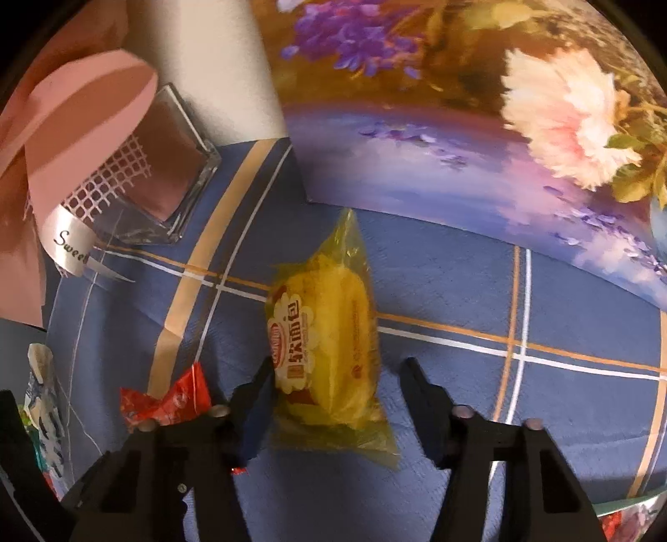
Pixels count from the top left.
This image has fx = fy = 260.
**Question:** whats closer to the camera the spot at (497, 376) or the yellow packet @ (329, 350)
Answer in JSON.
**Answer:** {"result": "yellow packet @ (329, 350)"}

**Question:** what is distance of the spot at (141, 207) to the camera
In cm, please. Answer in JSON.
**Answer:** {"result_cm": 16.1}

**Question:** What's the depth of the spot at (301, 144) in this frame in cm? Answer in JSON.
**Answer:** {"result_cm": 13.4}

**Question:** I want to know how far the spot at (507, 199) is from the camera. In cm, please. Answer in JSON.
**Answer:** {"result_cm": 11.4}

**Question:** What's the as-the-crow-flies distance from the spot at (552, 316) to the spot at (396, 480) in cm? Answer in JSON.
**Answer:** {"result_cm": 13.8}

